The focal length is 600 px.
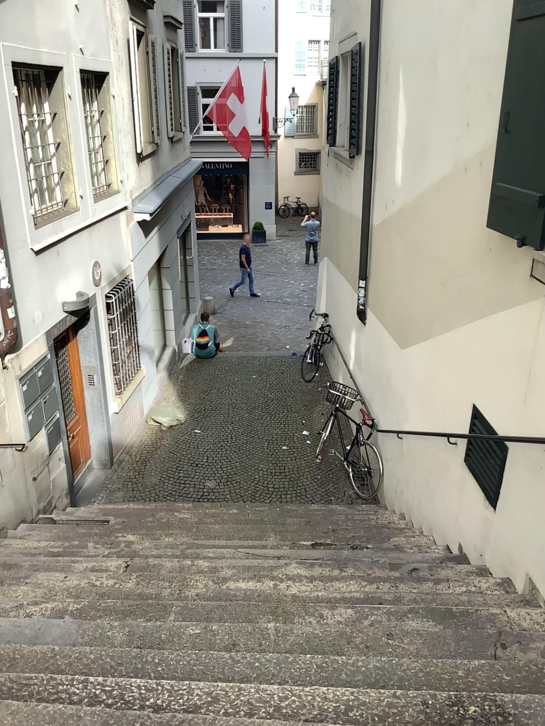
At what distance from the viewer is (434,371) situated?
4.70m

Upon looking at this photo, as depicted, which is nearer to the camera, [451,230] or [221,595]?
[221,595]

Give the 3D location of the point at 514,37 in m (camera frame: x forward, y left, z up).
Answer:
(3.09, -1.24, 1.63)

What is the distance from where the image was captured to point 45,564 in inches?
153

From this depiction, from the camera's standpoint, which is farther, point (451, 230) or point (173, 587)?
point (451, 230)

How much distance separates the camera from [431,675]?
7.11 ft

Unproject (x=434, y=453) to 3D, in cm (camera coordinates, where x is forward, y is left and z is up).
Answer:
(473, -128, -78)

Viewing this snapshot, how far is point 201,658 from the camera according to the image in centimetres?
227

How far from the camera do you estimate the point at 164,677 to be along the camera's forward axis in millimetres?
2096

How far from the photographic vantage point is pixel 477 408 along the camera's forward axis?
156 inches

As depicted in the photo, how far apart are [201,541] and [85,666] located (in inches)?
94.3

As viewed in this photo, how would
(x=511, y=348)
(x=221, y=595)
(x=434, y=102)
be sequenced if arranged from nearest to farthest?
(x=221, y=595), (x=511, y=348), (x=434, y=102)

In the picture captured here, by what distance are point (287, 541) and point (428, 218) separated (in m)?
2.67

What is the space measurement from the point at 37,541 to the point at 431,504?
307cm

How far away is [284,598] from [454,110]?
3239mm

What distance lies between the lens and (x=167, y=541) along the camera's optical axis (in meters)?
4.57

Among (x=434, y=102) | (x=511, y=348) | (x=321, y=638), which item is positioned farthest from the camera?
(x=434, y=102)

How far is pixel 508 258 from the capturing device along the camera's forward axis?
3.55 m

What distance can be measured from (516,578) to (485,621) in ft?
2.30

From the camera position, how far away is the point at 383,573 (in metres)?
3.66

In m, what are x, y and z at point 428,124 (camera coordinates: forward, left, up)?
(4.28, -1.12, 1.64)

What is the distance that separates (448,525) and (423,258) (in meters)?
2.04
